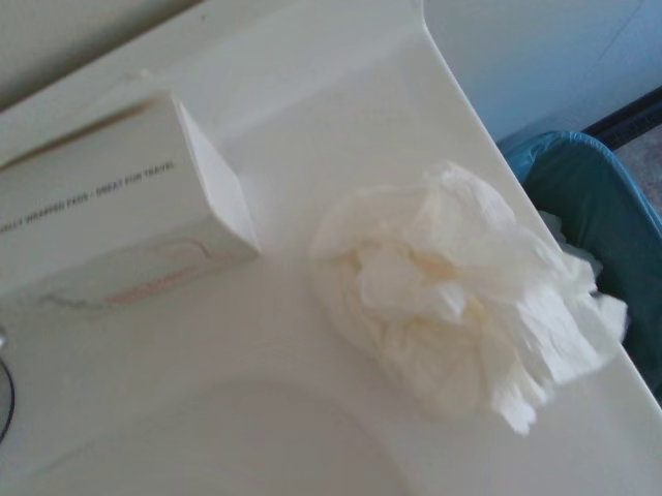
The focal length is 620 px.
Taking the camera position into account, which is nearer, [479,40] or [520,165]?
[479,40]

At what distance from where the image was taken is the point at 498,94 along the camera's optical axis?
59.5 cm

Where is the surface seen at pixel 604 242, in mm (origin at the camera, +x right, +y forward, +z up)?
(354, 835, 13)

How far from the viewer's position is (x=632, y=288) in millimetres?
829

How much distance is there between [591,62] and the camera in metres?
0.653

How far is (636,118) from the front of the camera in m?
1.120

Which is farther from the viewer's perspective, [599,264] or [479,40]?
[599,264]

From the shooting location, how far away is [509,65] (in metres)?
0.539

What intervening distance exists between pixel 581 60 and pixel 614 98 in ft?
1.057

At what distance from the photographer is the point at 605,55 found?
0.655 m

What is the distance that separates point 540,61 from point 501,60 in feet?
0.236

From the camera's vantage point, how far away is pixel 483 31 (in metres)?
0.452

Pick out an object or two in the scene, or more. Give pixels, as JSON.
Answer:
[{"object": "small white box", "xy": [113, 206]}]

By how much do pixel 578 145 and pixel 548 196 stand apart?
0.466 feet

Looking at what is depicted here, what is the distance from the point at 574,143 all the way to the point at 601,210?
0.110m

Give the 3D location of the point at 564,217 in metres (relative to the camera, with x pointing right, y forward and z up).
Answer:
(0.318, 0.883, 0.049)

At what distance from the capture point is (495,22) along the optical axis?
0.447 metres
